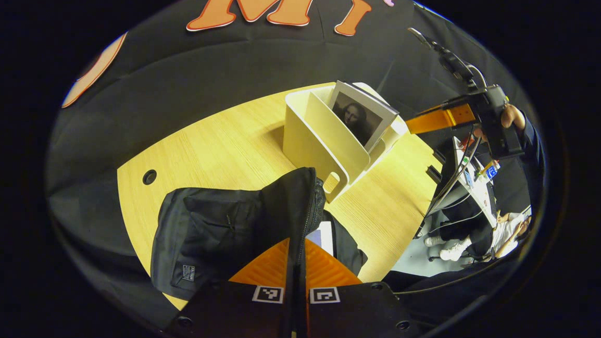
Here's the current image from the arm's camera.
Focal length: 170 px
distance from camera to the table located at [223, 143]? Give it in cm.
About 47.5 cm.
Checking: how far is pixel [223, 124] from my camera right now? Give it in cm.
About 52.4 cm.
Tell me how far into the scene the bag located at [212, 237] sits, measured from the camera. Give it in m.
About 0.271 m.
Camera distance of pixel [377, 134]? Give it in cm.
About 33.8 cm.
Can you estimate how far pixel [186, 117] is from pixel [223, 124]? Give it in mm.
About 146 mm.
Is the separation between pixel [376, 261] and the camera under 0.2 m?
No.
